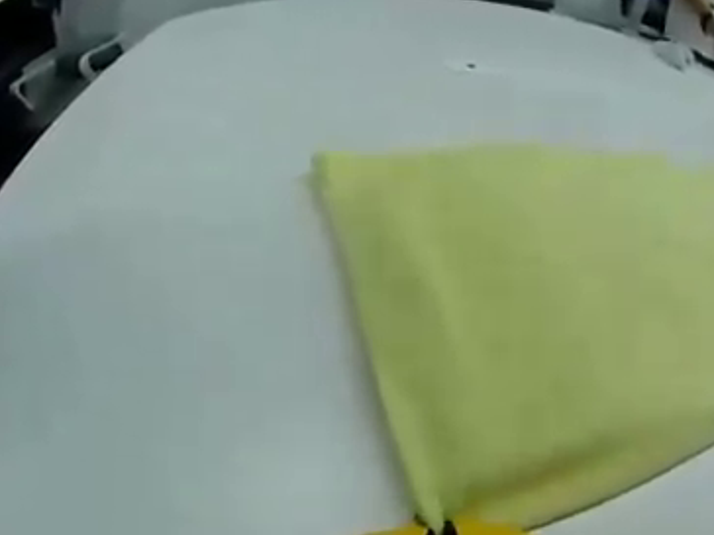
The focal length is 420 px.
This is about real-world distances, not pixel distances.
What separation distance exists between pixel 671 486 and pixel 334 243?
0.603ft

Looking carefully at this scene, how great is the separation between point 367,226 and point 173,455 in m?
0.135

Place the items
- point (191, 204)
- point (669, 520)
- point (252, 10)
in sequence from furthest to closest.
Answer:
point (252, 10)
point (191, 204)
point (669, 520)

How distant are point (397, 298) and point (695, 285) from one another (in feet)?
0.539

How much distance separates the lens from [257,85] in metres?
0.361

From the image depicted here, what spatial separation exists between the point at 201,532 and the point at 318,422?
0.190ft

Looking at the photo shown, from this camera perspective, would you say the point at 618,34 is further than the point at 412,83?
Yes

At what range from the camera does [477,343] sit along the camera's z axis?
0.492 ft

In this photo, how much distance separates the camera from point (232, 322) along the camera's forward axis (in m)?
0.170

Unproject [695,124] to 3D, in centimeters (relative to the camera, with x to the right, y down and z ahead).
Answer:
(42.3, -21.6, 39.0)

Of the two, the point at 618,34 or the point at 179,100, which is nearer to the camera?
the point at 179,100

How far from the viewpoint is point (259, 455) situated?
130 mm

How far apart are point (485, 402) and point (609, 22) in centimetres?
219.5

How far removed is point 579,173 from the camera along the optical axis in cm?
24.3

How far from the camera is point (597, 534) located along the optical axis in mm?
101

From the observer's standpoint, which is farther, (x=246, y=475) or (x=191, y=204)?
(x=191, y=204)

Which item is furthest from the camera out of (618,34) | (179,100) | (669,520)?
(618,34)

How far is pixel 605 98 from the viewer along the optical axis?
1.258 feet

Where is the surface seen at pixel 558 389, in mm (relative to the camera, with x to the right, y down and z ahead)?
(73, 43, 134)

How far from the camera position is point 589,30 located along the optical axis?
76.7cm

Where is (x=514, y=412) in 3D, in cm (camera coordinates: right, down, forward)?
(5.4, 4.9, 12.9)

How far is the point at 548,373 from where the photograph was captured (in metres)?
0.139

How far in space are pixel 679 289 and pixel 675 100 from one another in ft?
1.608
